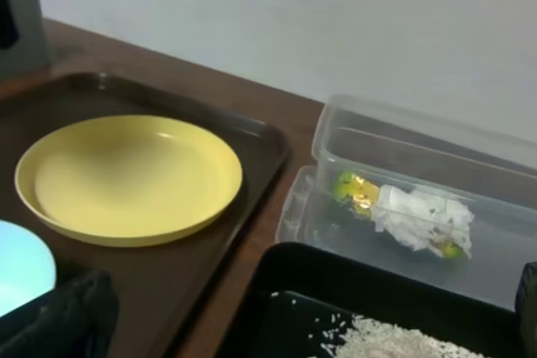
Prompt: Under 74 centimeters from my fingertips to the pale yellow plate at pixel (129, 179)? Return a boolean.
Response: True

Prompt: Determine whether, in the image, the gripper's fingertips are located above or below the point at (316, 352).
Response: Above

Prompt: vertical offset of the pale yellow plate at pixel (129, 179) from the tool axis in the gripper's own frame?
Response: 10.5 centimeters down

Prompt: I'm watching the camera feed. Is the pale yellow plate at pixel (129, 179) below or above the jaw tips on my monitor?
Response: Above

